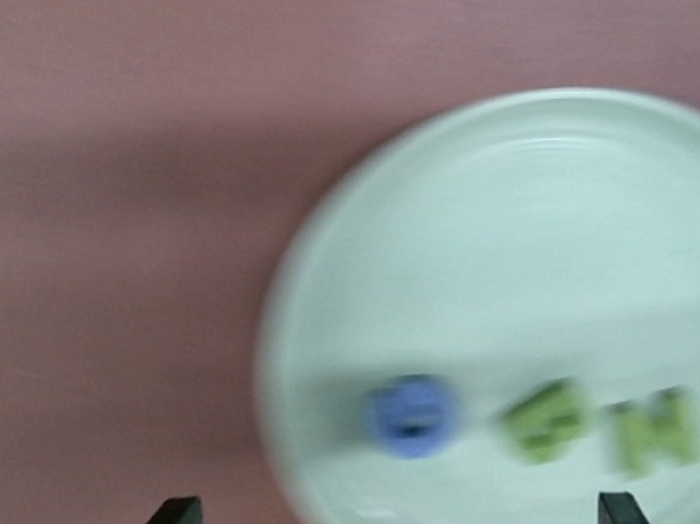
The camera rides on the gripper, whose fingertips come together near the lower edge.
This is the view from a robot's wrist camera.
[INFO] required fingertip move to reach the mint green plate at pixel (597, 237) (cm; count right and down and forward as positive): +7, -6, +8
